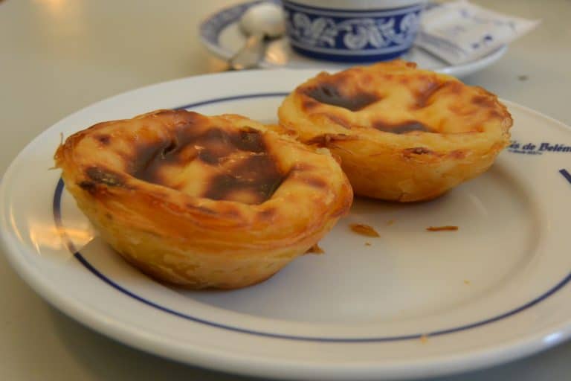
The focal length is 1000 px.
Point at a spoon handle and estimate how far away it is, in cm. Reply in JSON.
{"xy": [248, 53], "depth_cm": 42.4}
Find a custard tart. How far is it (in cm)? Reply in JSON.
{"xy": [204, 195], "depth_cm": 26.1}
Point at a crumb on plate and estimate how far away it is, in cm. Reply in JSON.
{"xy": [442, 228], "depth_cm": 30.1}
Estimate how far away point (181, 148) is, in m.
0.284
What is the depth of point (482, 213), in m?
0.307
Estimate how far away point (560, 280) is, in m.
0.253
